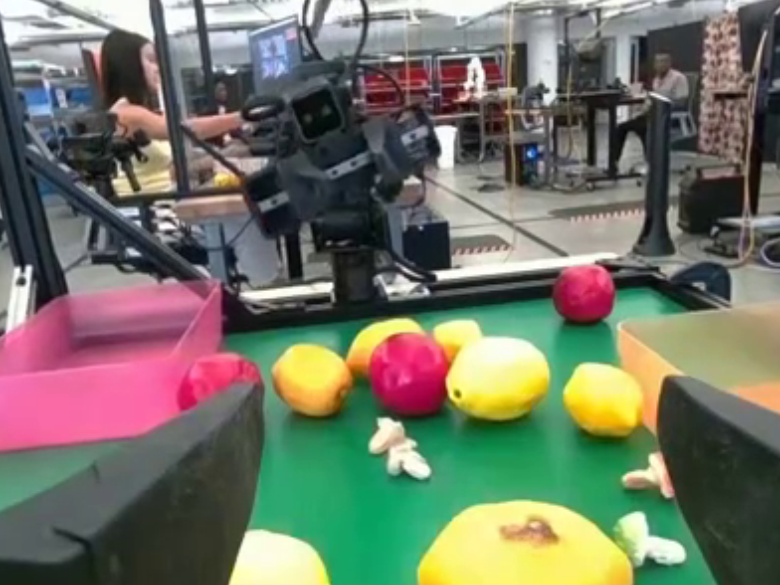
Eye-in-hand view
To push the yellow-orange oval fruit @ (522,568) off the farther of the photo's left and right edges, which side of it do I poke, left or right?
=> right
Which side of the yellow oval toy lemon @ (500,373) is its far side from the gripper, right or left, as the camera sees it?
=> right
